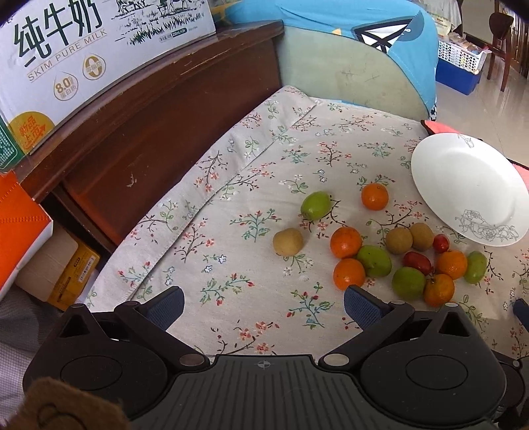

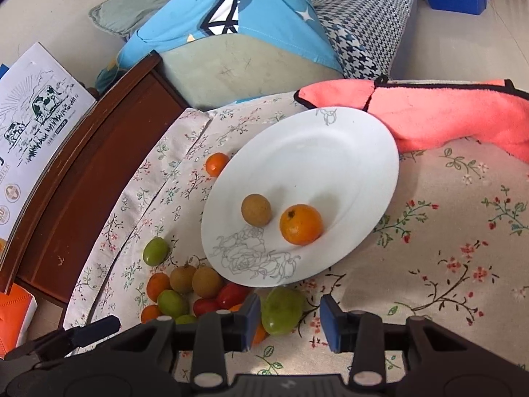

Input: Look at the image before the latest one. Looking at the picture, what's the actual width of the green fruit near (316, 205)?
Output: Looks like 39 mm.
